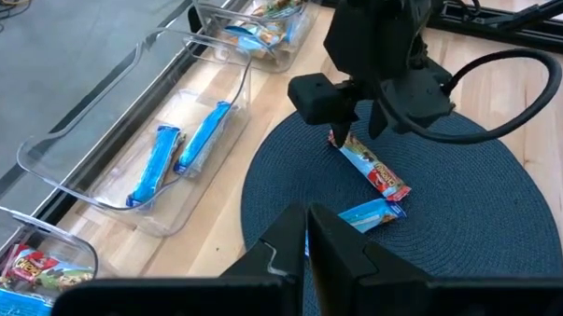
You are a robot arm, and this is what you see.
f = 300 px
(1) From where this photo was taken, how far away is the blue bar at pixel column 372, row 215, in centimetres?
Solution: ~34.6 cm
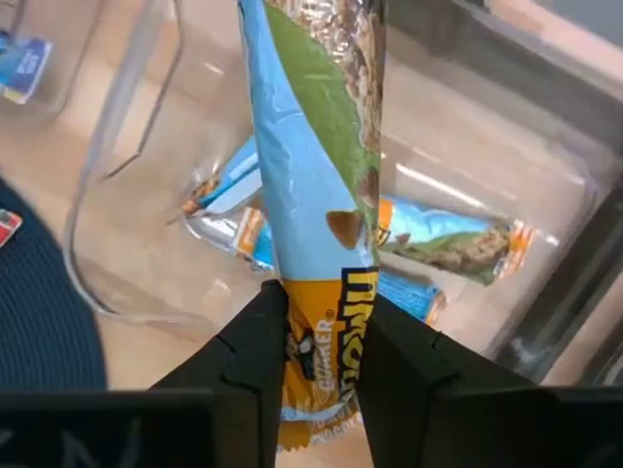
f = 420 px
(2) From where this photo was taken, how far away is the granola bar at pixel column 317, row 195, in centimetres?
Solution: ~8.2 cm
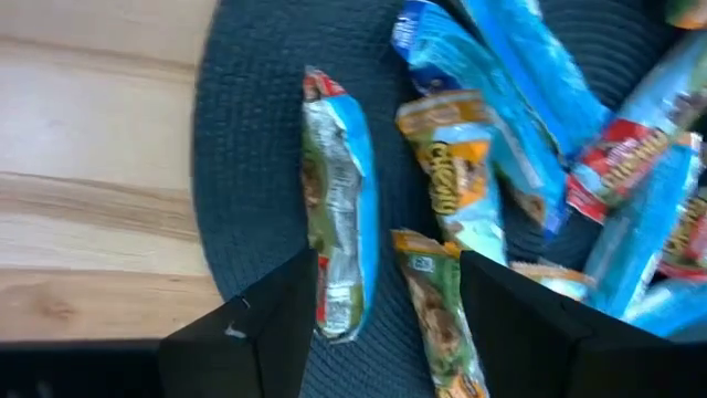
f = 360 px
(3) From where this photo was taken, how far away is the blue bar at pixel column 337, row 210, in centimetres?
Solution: ~15.2 cm
